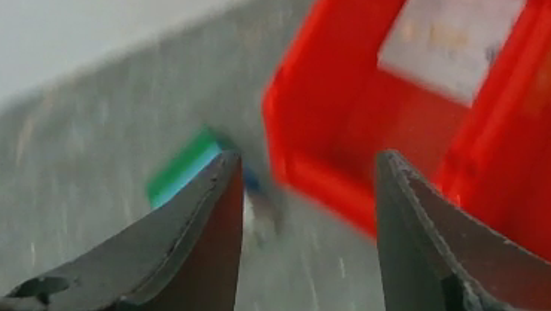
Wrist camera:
Please compute the straight-line distance between pixel (538, 212) and pixel (478, 256). Report lengths in cm. Reply in plain English.

Estimated: 28.6 cm.

Give me the depth of pixel (306, 37). Report lengths in cm. Reply in plain English.

Around 35.8 cm.

Which sits further from the lens, pixel (478, 256) or pixel (538, 212)? Reply in plain English.

Pixel (538, 212), I'd say.

I want the one farther from the camera, pixel (425, 213) or pixel (328, 174). Reply in plain English.

That's pixel (328, 174).

What distance is there between pixel (425, 213) and pixel (306, 37) (cm)? Reply in plain English.

Straight line: 26.7 cm.

Which is nearer to the camera, would you say: pixel (78, 131) or pixel (516, 66)? Reply in plain English.

That's pixel (516, 66).

Roughly how far is pixel (516, 66) from pixel (328, 174) in the actual scene (cm)? Reply in plain English.

That's roughly 12.8 cm.

